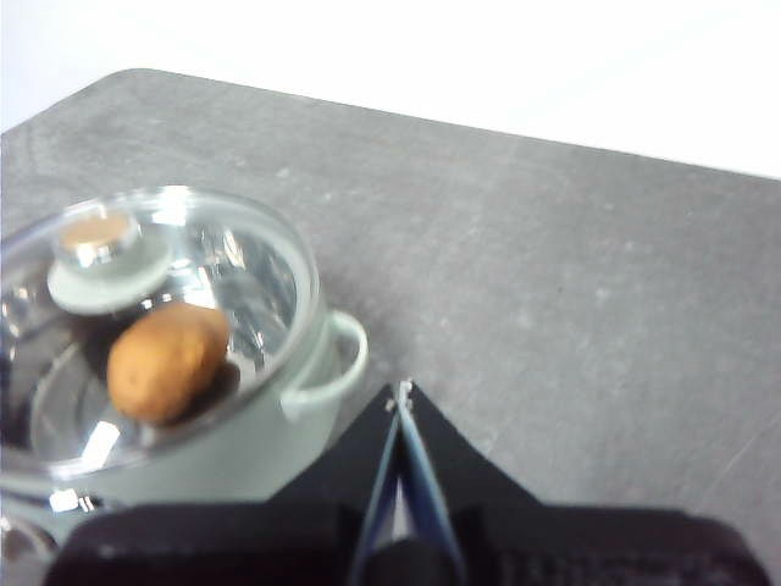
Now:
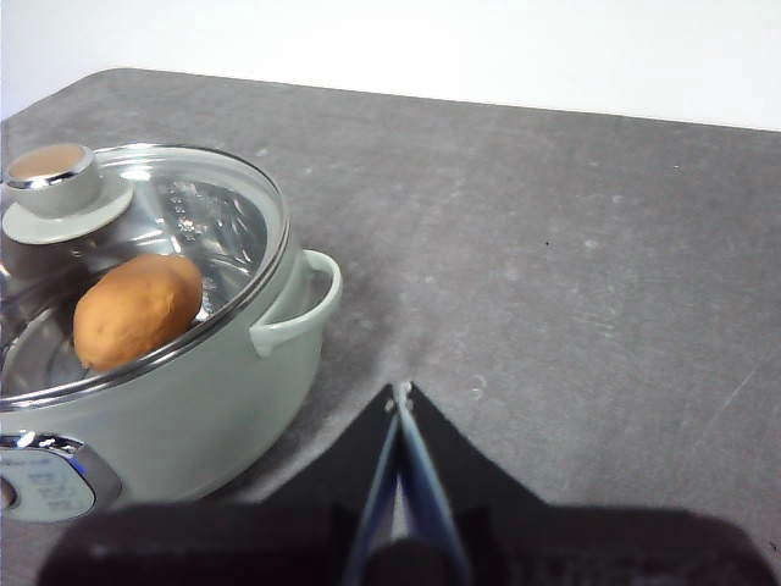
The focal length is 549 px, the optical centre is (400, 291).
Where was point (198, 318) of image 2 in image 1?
[225, 361]
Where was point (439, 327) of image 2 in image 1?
[453, 374]
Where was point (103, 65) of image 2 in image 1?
[123, 66]
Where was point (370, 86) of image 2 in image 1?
[390, 106]
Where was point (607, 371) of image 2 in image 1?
[613, 430]
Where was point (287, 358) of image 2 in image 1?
[312, 416]
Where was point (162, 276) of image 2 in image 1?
[193, 326]
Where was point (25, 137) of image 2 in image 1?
[47, 140]
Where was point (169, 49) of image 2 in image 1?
[190, 55]
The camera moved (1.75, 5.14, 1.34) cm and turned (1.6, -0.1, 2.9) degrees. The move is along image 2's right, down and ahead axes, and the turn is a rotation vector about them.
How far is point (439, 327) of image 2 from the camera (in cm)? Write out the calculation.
Match in image 1: (453, 374)
Lens distortion: small
Without the rotation = (453, 374) rotated by (-1.6, 0.1, -2.9) degrees = (459, 387)
Parallax in y = 387 - 327 = 60 px
Pixels from centre = 387 - 291 = 96 px
Depth = (focal length · move down - pixels from centre · move ahead) / parallax = (549 · 5.14 - 96 · 1.34) / 60 = (2821.86 - 128.64) / 60 = 2693.22 / 60 = 44.9 cm
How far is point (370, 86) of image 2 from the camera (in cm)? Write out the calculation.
Match in image 1: (390, 106)
Lens distortion: small
Without the rotation = (390, 106) rotated by (-1.6, 0.1, -2.9) degrees = (382, 124)
Parallax in y = 124 - 86 = 38 px
Pixels from centre = 124 - 291 = -167 px
Depth = (focal length · move down - pixels from centre · move ahead) / parallax = (549 · 5.14 - (-167) · 1.34) / 38 = (2821.86 - (-223.78)) / 38 = 3045.64 / 38 = 80.1 cm
